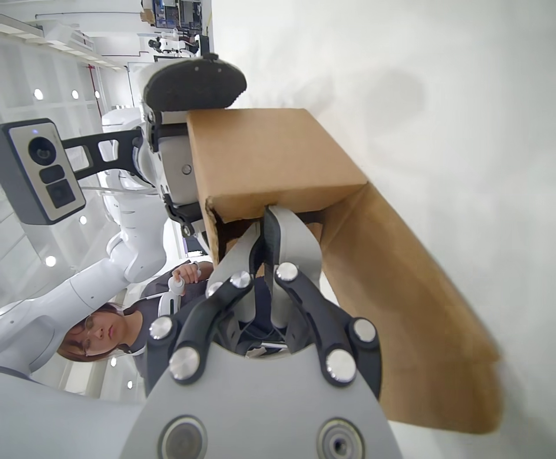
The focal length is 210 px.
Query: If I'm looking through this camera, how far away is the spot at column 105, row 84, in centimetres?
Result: That's 546.9 cm.
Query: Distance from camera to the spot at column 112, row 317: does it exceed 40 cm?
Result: Yep.
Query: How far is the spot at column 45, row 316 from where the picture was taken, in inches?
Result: 15.2 in, roughly.
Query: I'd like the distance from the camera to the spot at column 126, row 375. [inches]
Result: That's 143.3 in.
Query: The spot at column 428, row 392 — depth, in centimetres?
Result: About 8.2 cm.
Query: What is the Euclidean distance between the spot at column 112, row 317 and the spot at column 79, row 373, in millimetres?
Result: It comes to 4186 mm.
